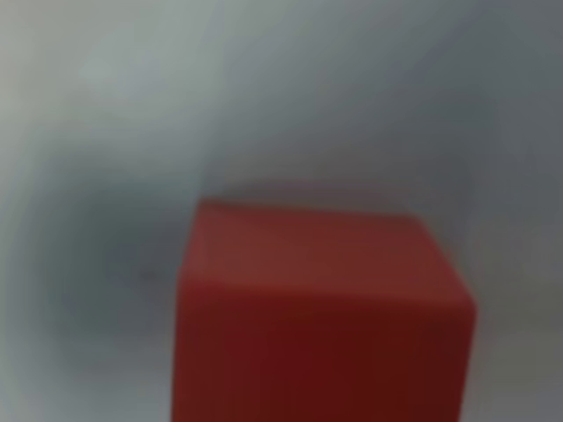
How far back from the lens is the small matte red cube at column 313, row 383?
I'd estimate 116 mm.

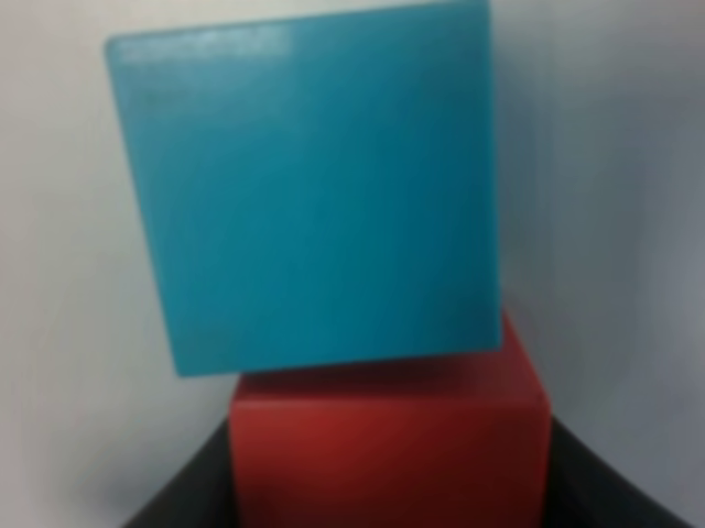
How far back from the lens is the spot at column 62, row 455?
I'd estimate 134 mm.

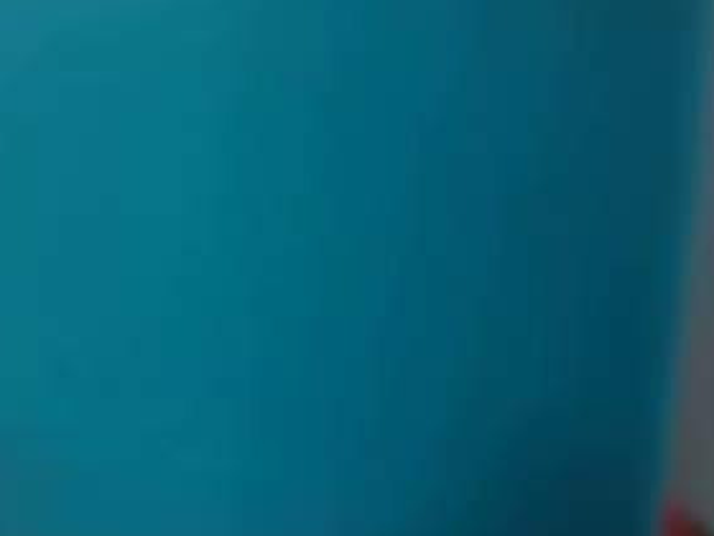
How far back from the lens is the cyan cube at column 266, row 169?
I'd estimate 84 mm.

